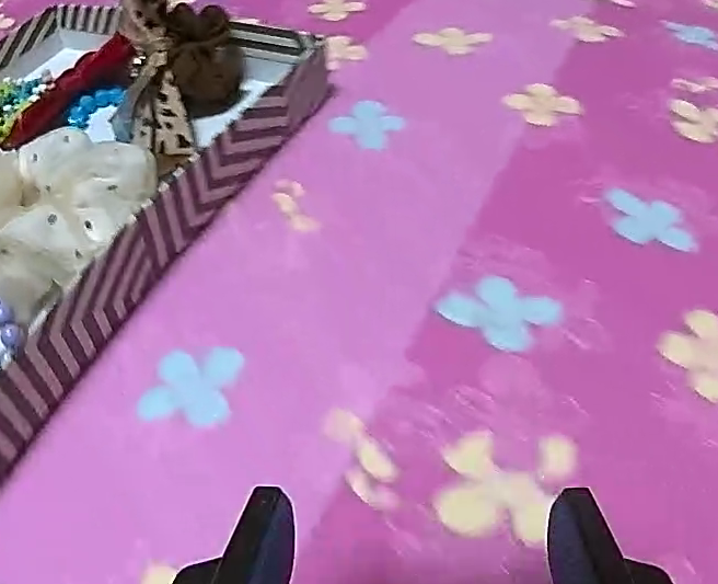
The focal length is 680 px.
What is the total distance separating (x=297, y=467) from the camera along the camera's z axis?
0.217m

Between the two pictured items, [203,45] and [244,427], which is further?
[203,45]

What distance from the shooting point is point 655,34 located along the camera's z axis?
0.400 meters

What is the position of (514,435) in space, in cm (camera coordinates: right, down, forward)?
(5.2, 4.8, 21.9)

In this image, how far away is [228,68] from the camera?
1.117ft

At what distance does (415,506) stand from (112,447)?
0.109 metres

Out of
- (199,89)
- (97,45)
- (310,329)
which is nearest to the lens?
(310,329)

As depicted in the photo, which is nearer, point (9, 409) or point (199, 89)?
point (9, 409)

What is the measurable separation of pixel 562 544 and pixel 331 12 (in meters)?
0.397

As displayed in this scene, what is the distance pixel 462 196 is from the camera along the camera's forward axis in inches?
11.73

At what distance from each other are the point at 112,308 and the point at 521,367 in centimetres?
15.6

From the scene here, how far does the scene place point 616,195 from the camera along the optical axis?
0.967 feet

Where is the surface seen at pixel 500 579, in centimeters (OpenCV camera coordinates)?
(4.2, 8.6, 18.7)

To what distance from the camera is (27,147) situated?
300mm

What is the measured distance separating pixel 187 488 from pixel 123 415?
4.1cm

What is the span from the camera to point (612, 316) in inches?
9.79

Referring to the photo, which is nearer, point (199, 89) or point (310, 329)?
point (310, 329)

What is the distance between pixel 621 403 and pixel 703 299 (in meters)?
0.067

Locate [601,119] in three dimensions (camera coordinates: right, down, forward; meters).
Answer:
(0.127, -0.093, 0.333)

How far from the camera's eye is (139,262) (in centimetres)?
25.6

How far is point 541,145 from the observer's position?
32.0cm

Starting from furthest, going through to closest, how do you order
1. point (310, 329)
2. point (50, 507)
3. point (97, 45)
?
point (97, 45), point (310, 329), point (50, 507)

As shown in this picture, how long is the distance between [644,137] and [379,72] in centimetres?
15.1
